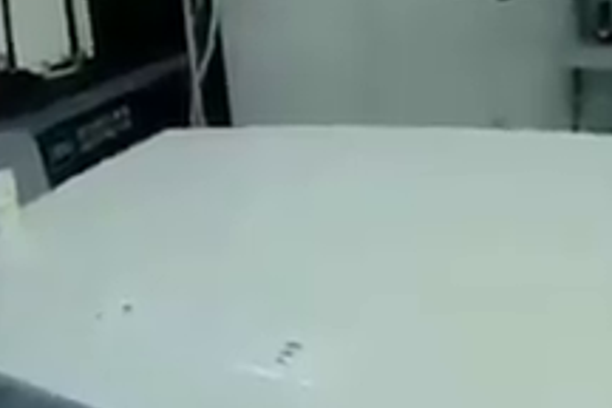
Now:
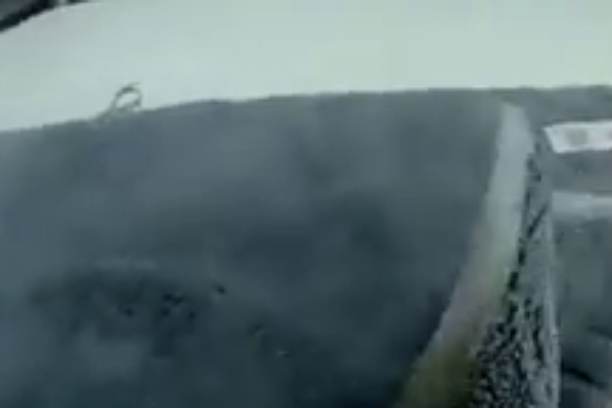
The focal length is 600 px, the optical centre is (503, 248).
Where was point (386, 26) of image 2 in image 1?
[577, 323]
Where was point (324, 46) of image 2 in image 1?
[506, 363]
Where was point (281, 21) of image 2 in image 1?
[447, 277]
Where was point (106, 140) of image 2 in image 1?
out of view
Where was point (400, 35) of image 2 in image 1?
[596, 350]
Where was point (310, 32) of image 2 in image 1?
[485, 317]
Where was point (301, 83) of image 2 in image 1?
out of view
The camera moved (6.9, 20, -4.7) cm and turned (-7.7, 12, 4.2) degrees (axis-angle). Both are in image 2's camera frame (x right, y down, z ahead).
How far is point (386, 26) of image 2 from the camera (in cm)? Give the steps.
In image 1: (577, 323)
Lens distortion: too large to triangulate
Depth ≈ 52.1 cm
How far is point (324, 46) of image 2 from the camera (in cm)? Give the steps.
In image 1: (506, 363)
Lens distortion: too large to triangulate
Depth ≈ 47.3 cm
